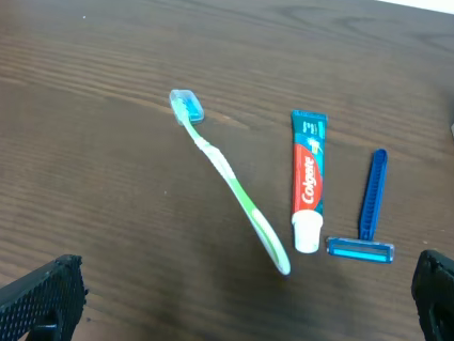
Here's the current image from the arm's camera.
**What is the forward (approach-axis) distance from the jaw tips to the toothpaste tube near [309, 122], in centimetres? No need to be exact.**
23 centimetres.

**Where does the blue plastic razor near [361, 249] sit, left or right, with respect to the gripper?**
Right.

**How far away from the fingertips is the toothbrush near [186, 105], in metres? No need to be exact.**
0.24 metres.

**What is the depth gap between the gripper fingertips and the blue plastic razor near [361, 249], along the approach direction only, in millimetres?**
116 millimetres.

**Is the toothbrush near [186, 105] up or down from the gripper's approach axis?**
Down.

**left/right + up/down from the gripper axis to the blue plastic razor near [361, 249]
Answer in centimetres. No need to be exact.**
Right: 8 centimetres, down: 10 centimetres.

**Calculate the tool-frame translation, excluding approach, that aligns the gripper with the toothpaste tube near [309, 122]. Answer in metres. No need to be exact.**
Right: 0.06 metres, down: 0.05 metres.

